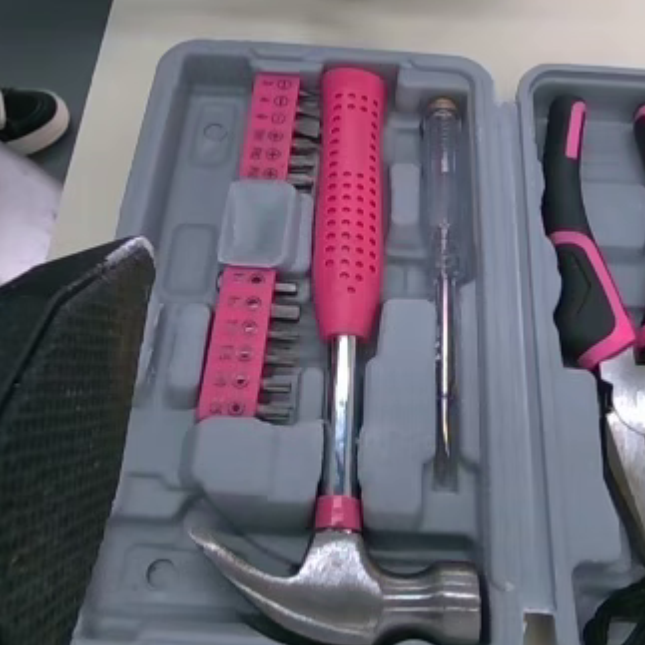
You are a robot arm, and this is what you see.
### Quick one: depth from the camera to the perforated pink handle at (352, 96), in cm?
approx. 27.0 centimeters

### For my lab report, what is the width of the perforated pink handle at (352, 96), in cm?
approx. 2.1 centimeters

